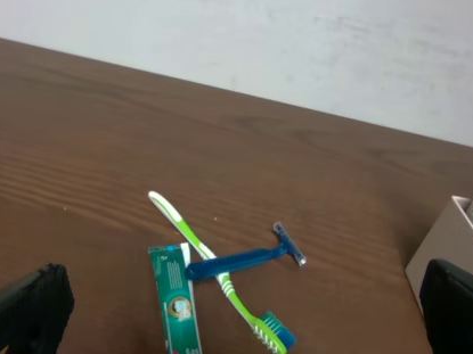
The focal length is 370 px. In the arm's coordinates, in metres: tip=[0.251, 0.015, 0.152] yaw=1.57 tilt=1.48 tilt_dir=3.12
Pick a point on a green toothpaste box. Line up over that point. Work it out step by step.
Green toothpaste box: at (170, 256)
Spot straight below the gripper: below the picture
Error right in the picture ≈ -0.020 m
Error up in the picture ≈ 0.142 m
Picture right, in the arm's axes = (cos(yaw), sin(yaw)) = (cos(1.57), sin(1.57)) = (0.001, 1.000)
Picture up, in the arm's axes = (-sin(yaw), cos(yaw)) = (-1.000, 0.001)
Move = error right × picture right + error up × picture up = -0.020 × (0.001, 1.000) + 0.142 × (-1.000, 0.001) = (-0.142, -0.020) m
Goal = tip + move = (0.251, 0.015) + (-0.142, -0.020) = (0.109, -0.005) m
Length of the move = √((-0.142)² + (-0.020)²) = 0.143 m
Lined up to begin with (within 0.02 m)? 0.143 ≥ 0.02, so no
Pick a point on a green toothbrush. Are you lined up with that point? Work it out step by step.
Green toothbrush: at (266, 326)
Spot straight below the gripper: below the picture
Error right in the picture ≈ 0.055 m
Error up in the picture ≈ 0.093 m
Picture right, in the arm's axes = (cos(yaw), sin(yaw)) = (cos(1.57), sin(1.57)) = (0.001, 1.000)
Picture up, in the arm's axes = (-sin(yaw), cos(yaw)) = (-1.000, 0.001)
Move = error right × picture right + error up × picture up = 0.055 × (0.001, 1.000) + 0.093 × (-1.000, 0.001) = (-0.093, 0.055) m
Goal = tip + move = (0.251, 0.015) + (-0.093, 0.055) = (0.158, 0.070) m
Length of the move = √((-0.093)² + 0.055²) = 0.108 m
Lined up (within 0.02 m)? 0.108 ≥ 0.02, so no
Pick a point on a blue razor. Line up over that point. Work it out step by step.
Blue razor: at (205, 269)
Spot straight below the gripper: below the picture
Error right in the picture ≈ 0.008 m
Error up in the picture ≈ 0.131 m
Picture right, in the arm's axes = (cos(yaw), sin(yaw)) = (cos(1.57), sin(1.57)) = (0.001, 1.000)
Picture up, in the arm's axes = (-sin(yaw), cos(yaw)) = (-1.000, 0.001)
Move = error right × picture right + error up × picture up = 0.008 × (0.001, 1.000) + 0.131 × (-1.000, 0.001) = (-0.131, 0.008) m
Goal = tip + move = (0.251, 0.015) + (-0.131, 0.008) = (0.120, 0.023) m
Length of the move = √((-0.131)² + 0.008²) = 0.131 m
Lined up to begin with (within 0.02 m)? 0.131 ≥ 0.02, so no
